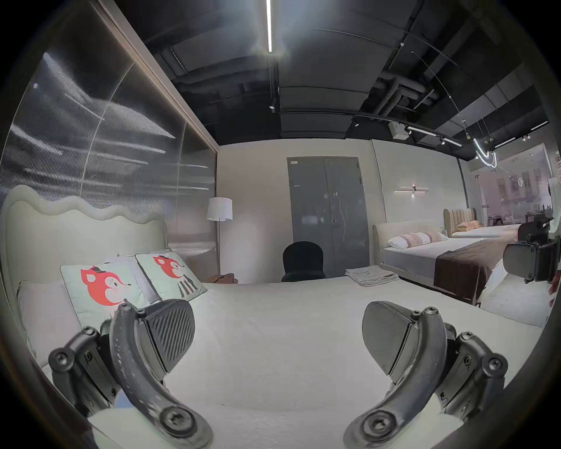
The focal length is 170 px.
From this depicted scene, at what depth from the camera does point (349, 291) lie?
3.063ft

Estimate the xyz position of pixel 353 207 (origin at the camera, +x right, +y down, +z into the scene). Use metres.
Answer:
(1.344, -0.317, 2.907)

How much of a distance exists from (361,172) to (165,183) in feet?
10.660

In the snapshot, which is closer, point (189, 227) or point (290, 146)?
point (189, 227)

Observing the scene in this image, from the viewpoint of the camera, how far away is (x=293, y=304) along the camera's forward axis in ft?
2.761

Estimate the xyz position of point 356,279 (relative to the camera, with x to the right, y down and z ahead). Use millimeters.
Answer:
(545, 404, 1088)

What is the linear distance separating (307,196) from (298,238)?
774 millimetres

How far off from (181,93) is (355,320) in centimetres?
400.4

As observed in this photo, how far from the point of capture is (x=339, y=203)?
2912mm

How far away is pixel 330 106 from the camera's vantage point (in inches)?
81.40

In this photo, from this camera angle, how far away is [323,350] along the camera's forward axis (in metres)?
0.432

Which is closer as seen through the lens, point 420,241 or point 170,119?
point 170,119

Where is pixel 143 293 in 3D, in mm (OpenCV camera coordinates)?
(-802, 405, 697)

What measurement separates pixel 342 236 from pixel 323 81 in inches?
98.45

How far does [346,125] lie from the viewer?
2532 mm

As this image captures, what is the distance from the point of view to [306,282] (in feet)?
4.009

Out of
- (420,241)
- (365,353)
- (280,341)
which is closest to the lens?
(365,353)

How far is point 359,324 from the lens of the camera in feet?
1.801

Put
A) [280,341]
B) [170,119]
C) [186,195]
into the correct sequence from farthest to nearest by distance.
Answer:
[186,195]
[170,119]
[280,341]

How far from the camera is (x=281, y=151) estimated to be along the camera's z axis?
2.969 meters

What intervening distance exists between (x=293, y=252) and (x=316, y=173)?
167.5 cm

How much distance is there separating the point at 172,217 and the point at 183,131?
1182 mm

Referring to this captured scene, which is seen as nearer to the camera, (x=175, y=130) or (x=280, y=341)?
(x=280, y=341)
